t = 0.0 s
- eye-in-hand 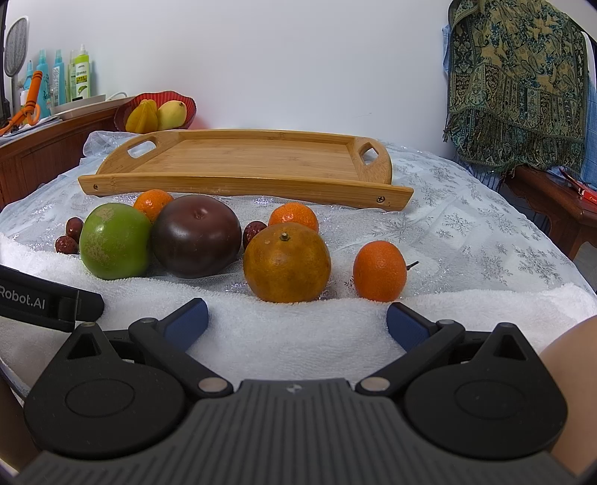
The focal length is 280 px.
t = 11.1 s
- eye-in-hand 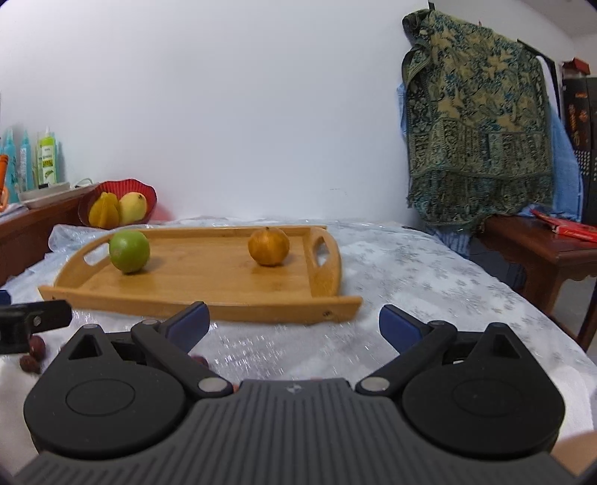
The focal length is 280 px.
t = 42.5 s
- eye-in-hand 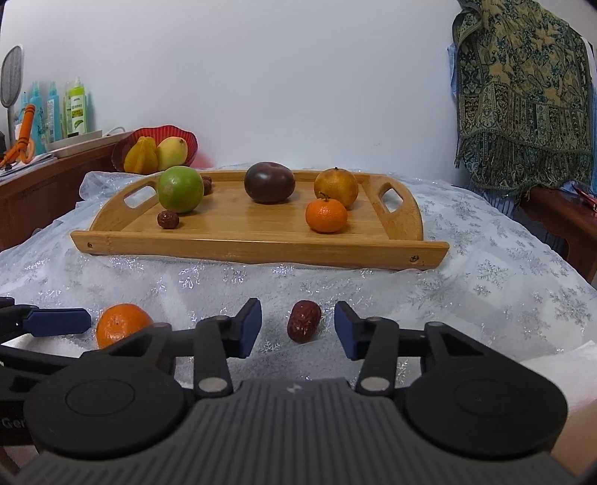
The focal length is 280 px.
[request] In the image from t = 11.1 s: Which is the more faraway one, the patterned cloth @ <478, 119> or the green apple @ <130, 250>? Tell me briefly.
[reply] The patterned cloth is the farther one.
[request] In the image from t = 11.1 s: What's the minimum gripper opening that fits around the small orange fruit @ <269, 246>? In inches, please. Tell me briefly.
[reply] 2.1 inches, roughly.
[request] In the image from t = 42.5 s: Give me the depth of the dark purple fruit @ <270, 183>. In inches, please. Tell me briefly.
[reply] Its depth is about 13.3 inches.
